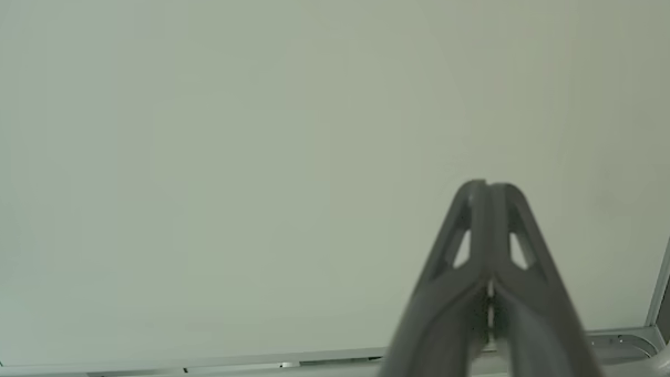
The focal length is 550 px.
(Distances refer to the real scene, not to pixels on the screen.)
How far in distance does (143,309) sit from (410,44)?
639 millimetres

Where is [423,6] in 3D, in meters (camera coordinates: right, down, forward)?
(0.106, -0.224, 0.651)

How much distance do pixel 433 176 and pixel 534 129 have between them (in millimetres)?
163

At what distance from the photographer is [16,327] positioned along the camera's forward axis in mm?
1059

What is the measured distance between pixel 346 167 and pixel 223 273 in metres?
0.28

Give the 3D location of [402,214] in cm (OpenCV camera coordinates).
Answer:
(10.4, 4.0, 83.7)

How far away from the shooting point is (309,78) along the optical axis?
727 millimetres

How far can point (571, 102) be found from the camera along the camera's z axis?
693mm

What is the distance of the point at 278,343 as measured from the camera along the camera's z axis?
3.357 ft

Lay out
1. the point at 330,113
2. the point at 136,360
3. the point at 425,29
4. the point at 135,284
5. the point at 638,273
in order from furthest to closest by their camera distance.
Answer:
the point at 136,360, the point at 135,284, the point at 638,273, the point at 330,113, the point at 425,29

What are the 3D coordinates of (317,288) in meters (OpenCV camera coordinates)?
(-0.024, 0.164, 0.943)

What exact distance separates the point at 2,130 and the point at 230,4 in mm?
364

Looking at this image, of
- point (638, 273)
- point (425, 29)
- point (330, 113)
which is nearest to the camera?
point (425, 29)

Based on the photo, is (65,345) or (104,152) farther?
(65,345)

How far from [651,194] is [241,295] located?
0.68 metres

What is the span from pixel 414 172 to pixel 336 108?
14.8 cm

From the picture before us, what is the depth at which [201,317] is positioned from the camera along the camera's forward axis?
1.01 m

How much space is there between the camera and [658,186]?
750mm

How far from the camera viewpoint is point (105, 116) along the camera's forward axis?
79.0 cm

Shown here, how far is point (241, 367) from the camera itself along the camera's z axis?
41.06 inches

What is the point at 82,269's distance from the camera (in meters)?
0.96

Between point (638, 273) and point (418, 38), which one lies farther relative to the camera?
point (638, 273)

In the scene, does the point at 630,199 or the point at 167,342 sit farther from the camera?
the point at 167,342
